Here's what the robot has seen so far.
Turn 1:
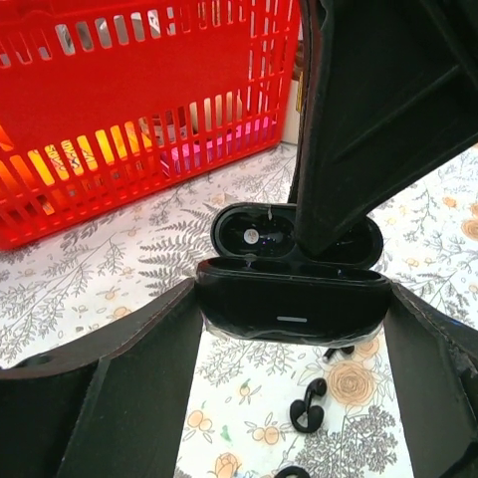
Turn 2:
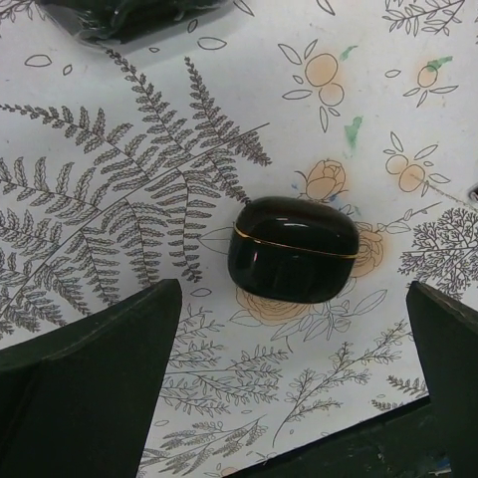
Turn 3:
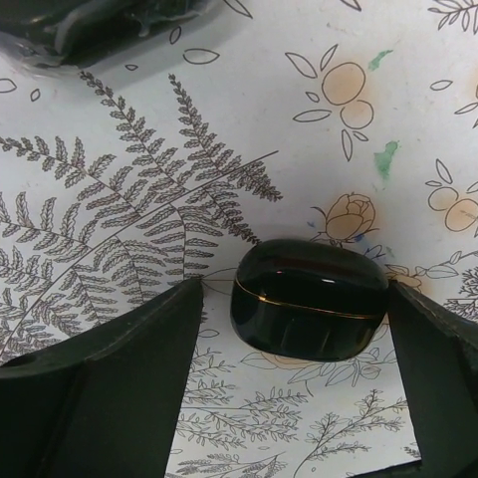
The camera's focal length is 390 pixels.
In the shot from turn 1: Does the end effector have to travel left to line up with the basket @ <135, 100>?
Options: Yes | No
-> Yes
